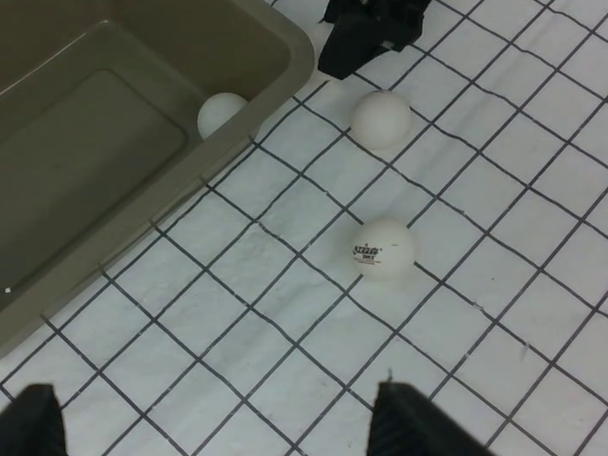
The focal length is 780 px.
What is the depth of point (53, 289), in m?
0.412
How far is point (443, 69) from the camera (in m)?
0.582
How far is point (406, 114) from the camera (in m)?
0.537
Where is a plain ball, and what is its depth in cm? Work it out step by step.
Location: (384, 251)
Edge pixels: (355, 264), (412, 236)
Size in the image = sqrt((412 - 355)^2 + (264 - 236)^2) = 64 px
True size: about 3.8 cm
Depth = focal length * true size / size in the image = 780 * 3.8 / 64 = 46.3 cm
